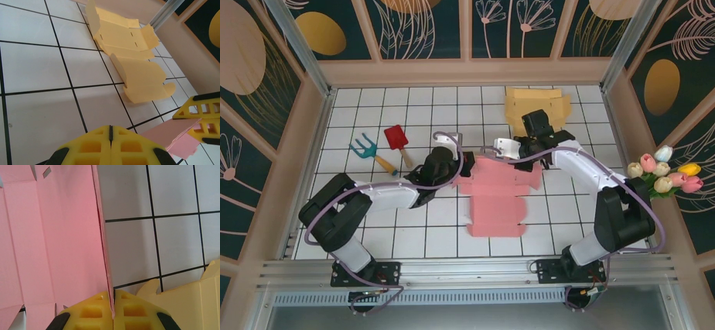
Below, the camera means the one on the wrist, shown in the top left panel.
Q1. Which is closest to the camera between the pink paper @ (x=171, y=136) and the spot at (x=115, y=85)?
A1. Going with the pink paper @ (x=171, y=136).

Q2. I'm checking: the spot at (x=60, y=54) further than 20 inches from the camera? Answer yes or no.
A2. No

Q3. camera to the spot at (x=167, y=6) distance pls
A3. Depth: 0.629 metres.

